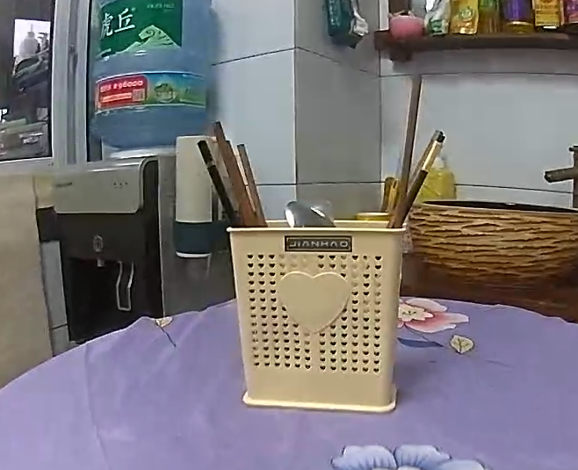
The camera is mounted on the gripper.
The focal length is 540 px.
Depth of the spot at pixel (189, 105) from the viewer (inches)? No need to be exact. About 45 in.
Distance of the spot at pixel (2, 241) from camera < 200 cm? yes
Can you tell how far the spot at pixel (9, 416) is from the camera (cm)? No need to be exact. Its depth is about 44 cm.
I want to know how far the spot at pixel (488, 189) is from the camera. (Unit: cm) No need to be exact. 131 cm.
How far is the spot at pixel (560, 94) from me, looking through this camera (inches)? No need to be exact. Around 47 in.
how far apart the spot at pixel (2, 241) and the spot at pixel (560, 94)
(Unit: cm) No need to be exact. They're about 134 cm apart.
